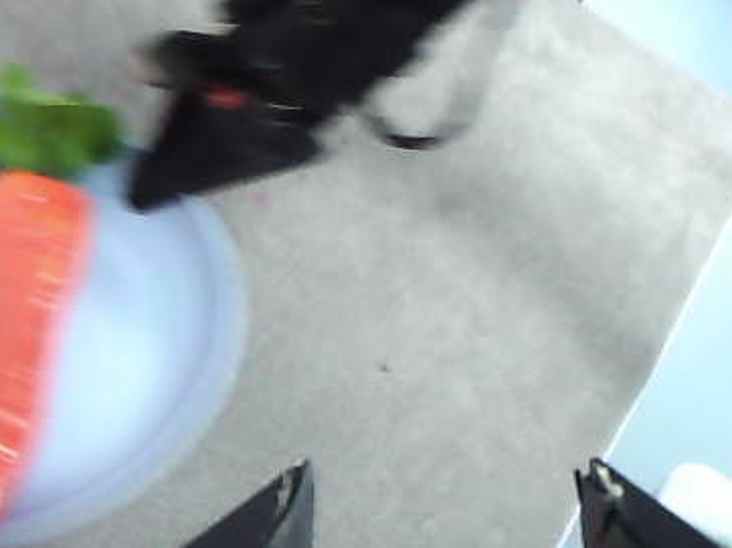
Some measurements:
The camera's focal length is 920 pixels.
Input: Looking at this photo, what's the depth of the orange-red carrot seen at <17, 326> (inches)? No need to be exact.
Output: 16 in
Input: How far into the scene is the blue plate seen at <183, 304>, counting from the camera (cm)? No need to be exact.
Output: 46 cm
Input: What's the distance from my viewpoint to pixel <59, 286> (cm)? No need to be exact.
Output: 43 cm
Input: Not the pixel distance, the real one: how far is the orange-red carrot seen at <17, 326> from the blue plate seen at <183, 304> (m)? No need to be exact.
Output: 0.08 m
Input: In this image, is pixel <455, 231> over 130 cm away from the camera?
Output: no
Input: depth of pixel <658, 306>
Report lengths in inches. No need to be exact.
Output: 24 in
